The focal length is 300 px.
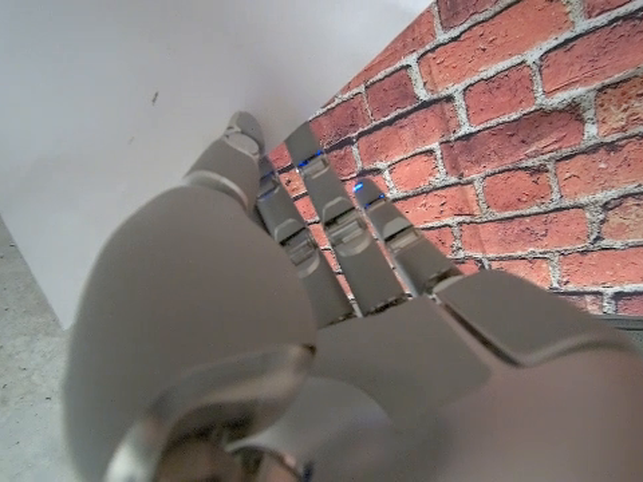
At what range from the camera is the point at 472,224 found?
54.9 cm

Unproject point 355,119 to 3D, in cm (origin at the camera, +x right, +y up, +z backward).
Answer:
(6.3, 21.2, -58.2)

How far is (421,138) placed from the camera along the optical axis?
0.538 m

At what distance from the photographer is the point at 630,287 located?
0.463m

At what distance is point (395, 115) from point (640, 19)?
11.44 inches

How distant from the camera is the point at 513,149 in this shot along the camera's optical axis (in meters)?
0.476

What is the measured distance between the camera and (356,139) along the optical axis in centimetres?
59.7

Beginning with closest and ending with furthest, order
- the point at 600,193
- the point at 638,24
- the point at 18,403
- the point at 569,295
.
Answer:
the point at 638,24 → the point at 600,193 → the point at 569,295 → the point at 18,403

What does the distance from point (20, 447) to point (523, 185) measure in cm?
114.1

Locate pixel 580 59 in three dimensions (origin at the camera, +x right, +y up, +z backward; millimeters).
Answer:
(327, 211, -409)

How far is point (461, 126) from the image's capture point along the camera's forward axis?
0.499 meters

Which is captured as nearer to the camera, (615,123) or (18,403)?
(615,123)

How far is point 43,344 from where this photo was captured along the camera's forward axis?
27.49 inches

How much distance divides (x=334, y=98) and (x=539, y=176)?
359 mm

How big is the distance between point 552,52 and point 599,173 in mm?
161

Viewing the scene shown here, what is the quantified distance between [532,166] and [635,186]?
4.47 inches

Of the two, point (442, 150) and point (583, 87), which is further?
point (442, 150)

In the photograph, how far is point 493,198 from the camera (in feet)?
1.679

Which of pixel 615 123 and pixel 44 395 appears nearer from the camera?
pixel 615 123

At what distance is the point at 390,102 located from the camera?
53.8cm

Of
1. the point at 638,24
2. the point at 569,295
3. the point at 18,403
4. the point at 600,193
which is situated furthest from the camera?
the point at 18,403

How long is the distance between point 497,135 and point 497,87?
63 millimetres

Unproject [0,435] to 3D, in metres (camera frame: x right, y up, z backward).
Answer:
(-0.718, -0.400, -0.617)
